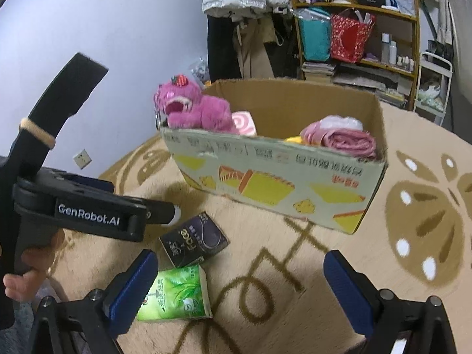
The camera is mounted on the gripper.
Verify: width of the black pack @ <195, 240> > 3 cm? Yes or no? Yes
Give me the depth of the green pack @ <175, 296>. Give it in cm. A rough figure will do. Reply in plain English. Depth: 16 cm.
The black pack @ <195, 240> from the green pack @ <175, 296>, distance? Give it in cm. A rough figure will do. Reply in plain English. They're about 7 cm apart.
